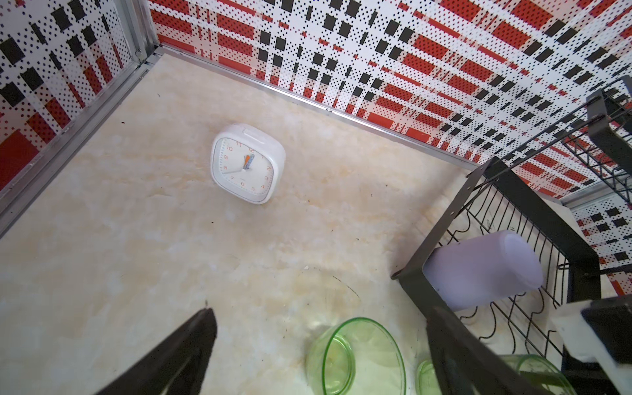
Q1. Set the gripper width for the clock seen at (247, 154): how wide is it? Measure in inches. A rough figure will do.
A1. approx. 4 inches

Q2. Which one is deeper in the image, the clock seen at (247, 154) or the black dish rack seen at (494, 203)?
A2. the black dish rack

